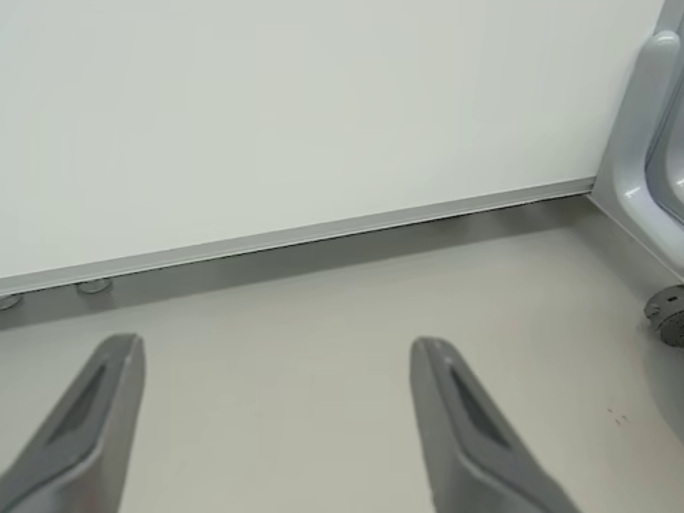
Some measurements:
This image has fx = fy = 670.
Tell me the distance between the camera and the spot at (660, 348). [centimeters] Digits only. 68.1
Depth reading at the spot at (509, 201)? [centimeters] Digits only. 74.5
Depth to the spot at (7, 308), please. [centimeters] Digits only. 65.2
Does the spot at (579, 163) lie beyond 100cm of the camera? No
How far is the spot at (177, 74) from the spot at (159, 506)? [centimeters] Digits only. 34.0
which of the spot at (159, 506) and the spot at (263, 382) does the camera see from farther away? spot at (263, 382)
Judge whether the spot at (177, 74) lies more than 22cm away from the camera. Yes
